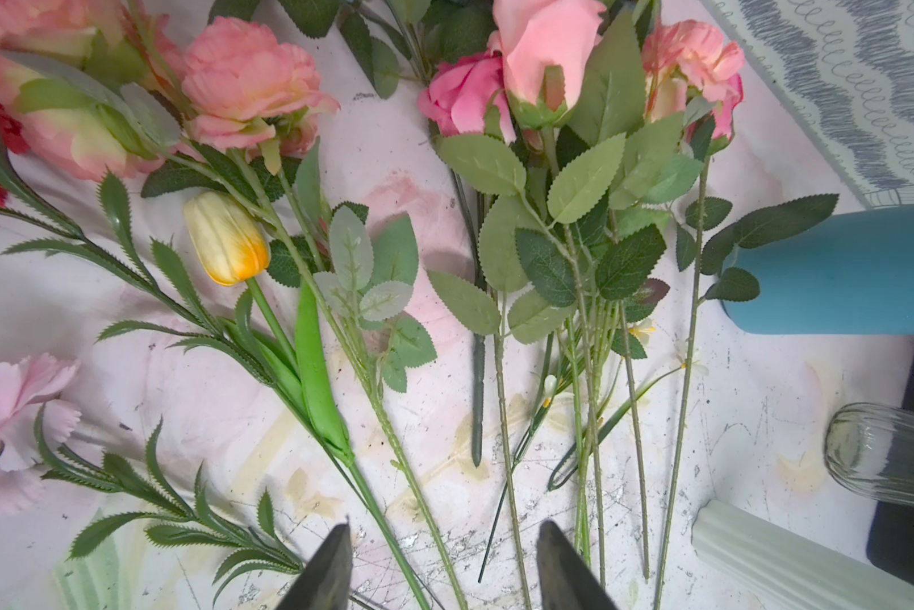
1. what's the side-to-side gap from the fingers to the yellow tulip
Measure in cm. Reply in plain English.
The off-center distance of the yellow tulip from the gripper centerline is 10.6cm left.
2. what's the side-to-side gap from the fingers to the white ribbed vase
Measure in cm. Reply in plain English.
The off-center distance of the white ribbed vase from the gripper centerline is 28.2cm right.
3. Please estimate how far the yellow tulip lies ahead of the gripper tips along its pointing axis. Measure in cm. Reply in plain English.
The forward distance from the fingertips along the tool axis to the yellow tulip is 12.2cm.
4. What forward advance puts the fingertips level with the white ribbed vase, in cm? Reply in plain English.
The axial distance from the jaws to the white ribbed vase is 10.5cm.
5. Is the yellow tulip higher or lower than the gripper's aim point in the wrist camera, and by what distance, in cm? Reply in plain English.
In end-effector coordinates, the vertical delta from the gripper's pointing axis to the yellow tulip is 4.0cm up.
